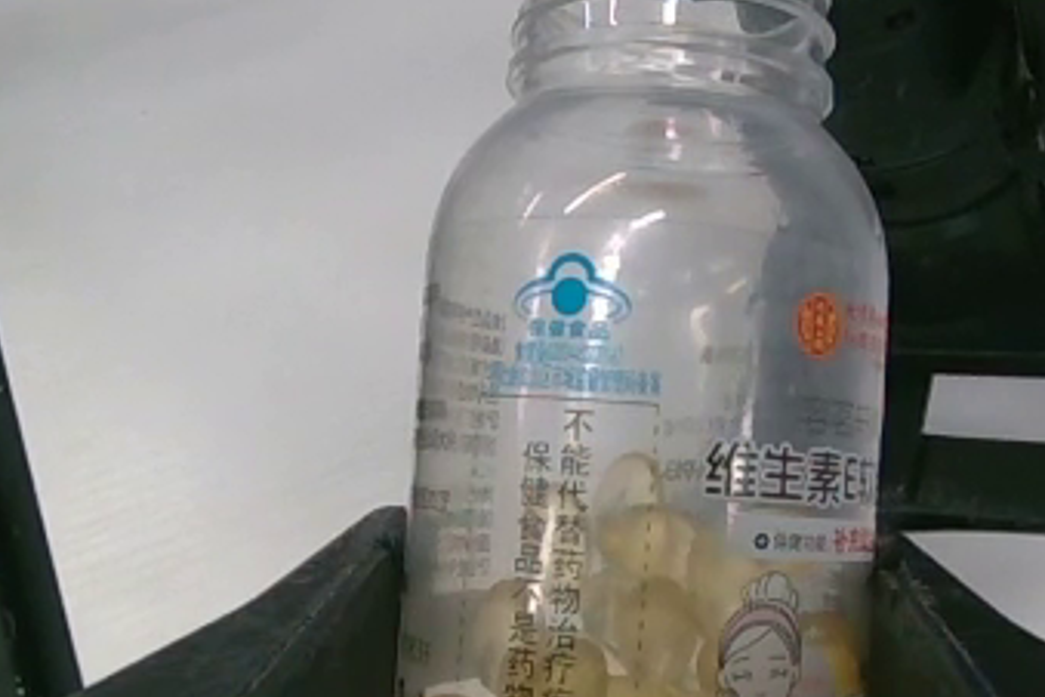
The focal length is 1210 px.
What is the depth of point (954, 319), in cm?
30.5
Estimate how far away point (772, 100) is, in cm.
12.3
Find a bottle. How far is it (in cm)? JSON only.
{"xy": [639, 541], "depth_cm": 11.0}
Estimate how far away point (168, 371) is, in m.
0.441
